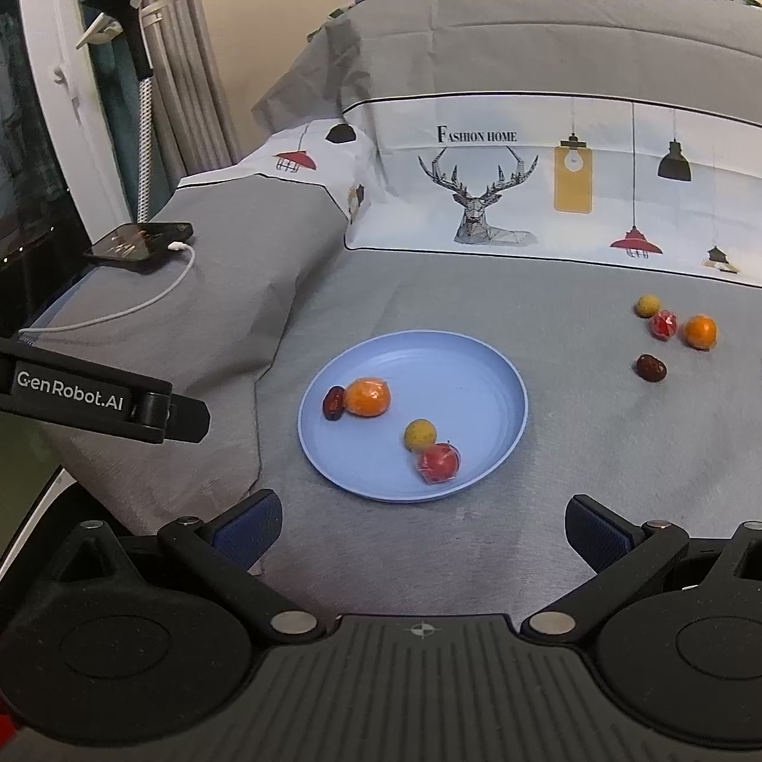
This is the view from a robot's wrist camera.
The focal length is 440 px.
For a person facing the camera, which one is on their left, the red fruit at (439, 464) or the phone at (136, 244)?

the red fruit

Which way, left or right in the camera view, would the red fruit at (439, 464) need to slide to close the horizontal gap with the phone at (136, 244)?

left

Starting a slow upward pan at the bottom of the picture, which would a viewer see before the other: the red fruit at (439, 464) or the phone at (136, 244)?

the red fruit

